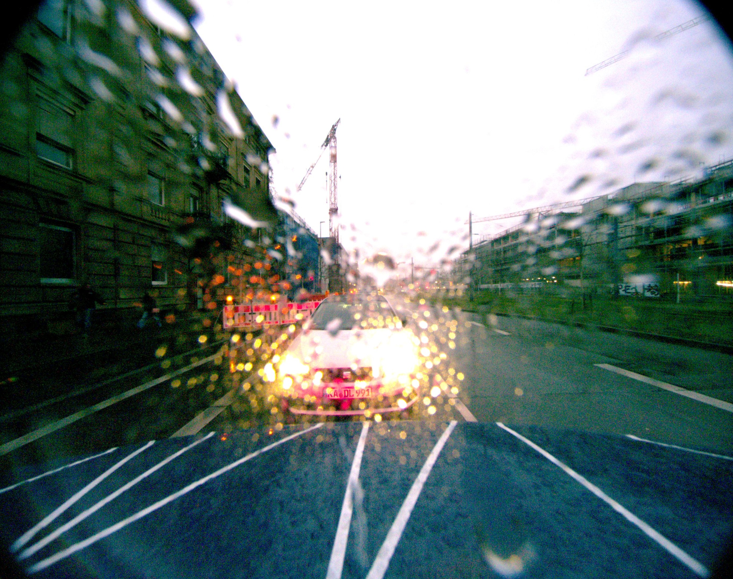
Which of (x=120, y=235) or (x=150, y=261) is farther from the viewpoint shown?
(x=150, y=261)

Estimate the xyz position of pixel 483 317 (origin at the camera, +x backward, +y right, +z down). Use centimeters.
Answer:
(-1293, 581, 126)

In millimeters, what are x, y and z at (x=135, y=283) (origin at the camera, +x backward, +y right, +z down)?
(-10253, -9272, -354)

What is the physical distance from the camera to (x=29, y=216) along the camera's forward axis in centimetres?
719

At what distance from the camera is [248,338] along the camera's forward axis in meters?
10.4

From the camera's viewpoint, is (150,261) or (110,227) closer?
(110,227)

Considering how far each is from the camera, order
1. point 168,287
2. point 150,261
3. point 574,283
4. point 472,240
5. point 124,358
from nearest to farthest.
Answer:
point 124,358 < point 150,261 < point 168,287 < point 472,240 < point 574,283

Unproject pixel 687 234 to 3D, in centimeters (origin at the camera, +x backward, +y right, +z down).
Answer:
(-3763, 4668, -844)

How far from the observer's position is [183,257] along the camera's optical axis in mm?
12948

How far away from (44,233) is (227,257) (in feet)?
30.7

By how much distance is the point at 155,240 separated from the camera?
442 inches

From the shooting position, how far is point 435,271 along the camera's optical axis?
42487 millimetres

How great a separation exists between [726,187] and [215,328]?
65.6 m

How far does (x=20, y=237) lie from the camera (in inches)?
274

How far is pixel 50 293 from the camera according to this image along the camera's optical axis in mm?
7630

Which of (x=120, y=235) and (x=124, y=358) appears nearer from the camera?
(x=124, y=358)

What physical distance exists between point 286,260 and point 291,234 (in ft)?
8.15

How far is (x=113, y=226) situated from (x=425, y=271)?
47.9 metres

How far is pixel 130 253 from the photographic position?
33.0 ft

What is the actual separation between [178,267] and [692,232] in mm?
61426

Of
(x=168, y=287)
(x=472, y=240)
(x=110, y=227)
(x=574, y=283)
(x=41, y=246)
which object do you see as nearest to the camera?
(x=41, y=246)

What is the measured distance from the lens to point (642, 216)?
4394 cm

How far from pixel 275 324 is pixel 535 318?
1155 cm
